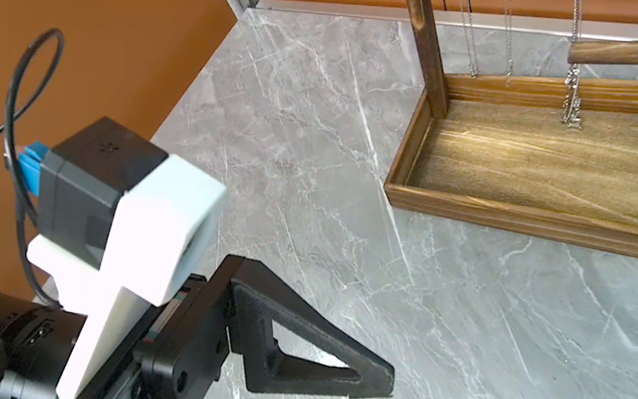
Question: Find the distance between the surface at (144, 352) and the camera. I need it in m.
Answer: 0.174 meters from the camera.

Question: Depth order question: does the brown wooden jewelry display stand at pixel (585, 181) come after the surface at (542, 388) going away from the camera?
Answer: Yes.

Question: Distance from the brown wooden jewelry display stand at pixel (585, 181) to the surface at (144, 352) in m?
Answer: Roughly 0.449 meters.

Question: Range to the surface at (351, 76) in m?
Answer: The surface at (351, 76) sits about 0.687 meters away.

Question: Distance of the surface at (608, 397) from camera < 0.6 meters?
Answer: Yes.

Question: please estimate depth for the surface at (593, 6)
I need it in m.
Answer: Its depth is about 0.606 meters.

